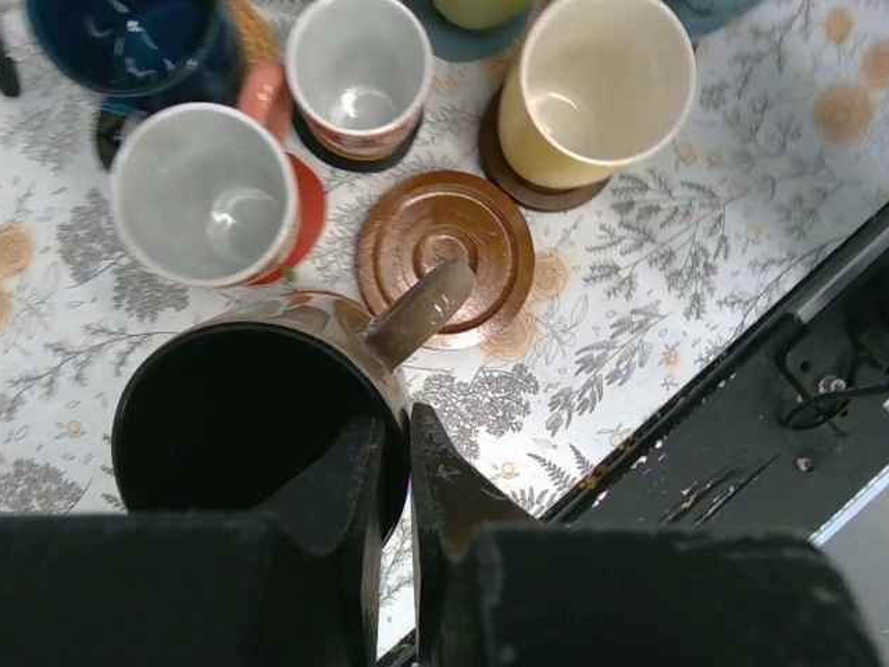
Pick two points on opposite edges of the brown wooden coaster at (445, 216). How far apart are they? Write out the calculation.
True size: about 10.9 cm
Edge pixels: (372, 210), (523, 305)
Size in the image = sqrt((523 - 372)^2 + (305 - 210)^2) = 178 px
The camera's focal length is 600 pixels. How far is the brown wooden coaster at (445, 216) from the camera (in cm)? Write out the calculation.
Depth = focal length * true size / size in the image = 600 * 10.9 / 178 = 36.7 cm
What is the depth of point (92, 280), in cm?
36.6
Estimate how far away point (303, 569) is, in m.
0.041
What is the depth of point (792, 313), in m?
0.389
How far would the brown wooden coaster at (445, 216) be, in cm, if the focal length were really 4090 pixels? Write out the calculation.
Depth = focal length * true size / size in the image = 4090 * 10.9 / 178 = 250.5 cm
